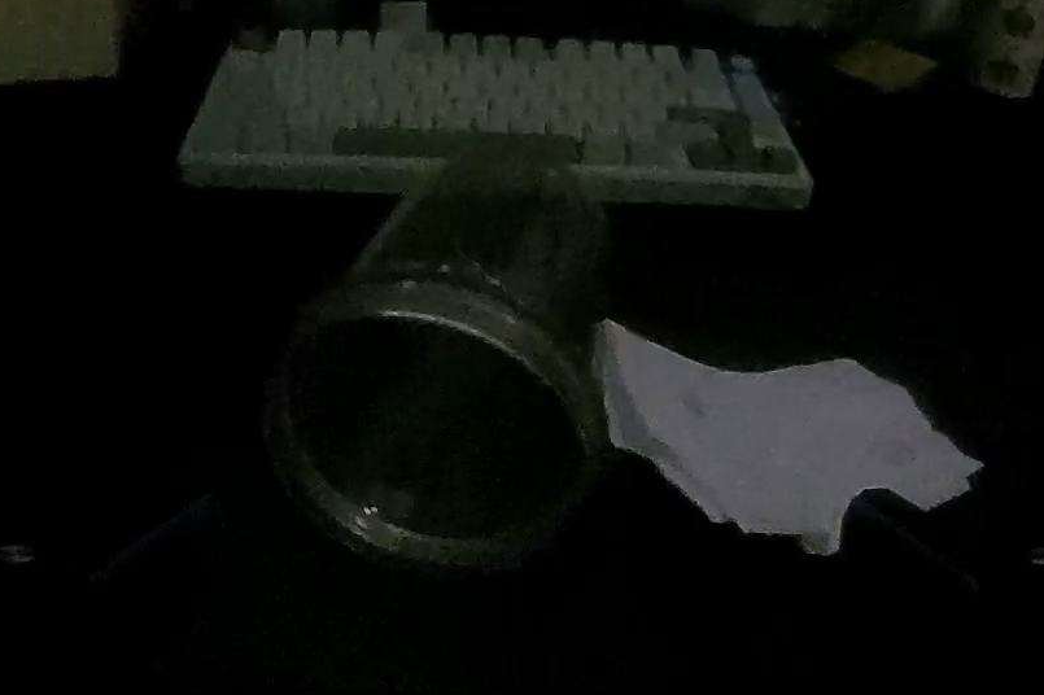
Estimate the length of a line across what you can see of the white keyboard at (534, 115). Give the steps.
Real size ≈ 29.4 cm
Edges: (202, 103), (782, 125)
Size in pixels = √((782 − 202)² + (125 − 103)²) = 580 px
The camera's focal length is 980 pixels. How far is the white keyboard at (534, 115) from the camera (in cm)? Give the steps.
Depth = focal length × real size / size in pixels = 980 × 29.4 / 580 = 49.7 cm
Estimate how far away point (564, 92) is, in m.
0.506
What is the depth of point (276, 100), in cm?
47.8
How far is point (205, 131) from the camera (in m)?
0.444
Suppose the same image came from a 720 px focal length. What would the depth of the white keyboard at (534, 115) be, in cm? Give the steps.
Depth = focal length × real size / size in pixels = 720 × 29.4 / 580 = 36.5 cm
